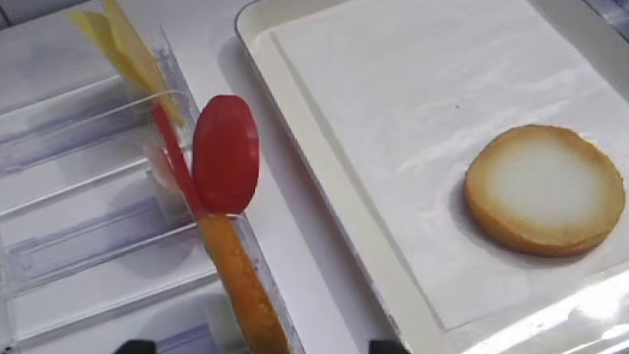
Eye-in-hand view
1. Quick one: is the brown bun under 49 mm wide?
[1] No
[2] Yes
[1] No
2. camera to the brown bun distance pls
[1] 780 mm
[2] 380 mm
[2] 380 mm
